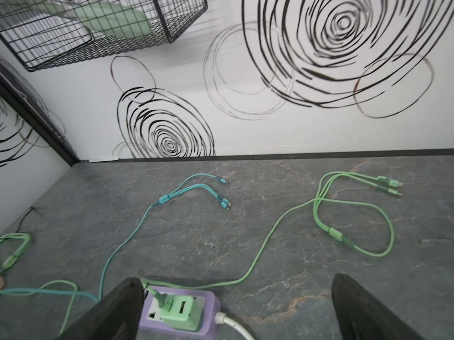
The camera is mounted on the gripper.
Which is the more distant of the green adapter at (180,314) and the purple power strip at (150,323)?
Between the green adapter at (180,314) and the purple power strip at (150,323), the more distant from the lens is the purple power strip.

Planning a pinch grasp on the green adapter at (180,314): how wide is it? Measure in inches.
A gripper closing on the green adapter at (180,314) needs an opening of about 2.0 in.

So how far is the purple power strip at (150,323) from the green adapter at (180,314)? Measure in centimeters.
The distance separating the purple power strip at (150,323) and the green adapter at (180,314) is roughly 8.1 cm.

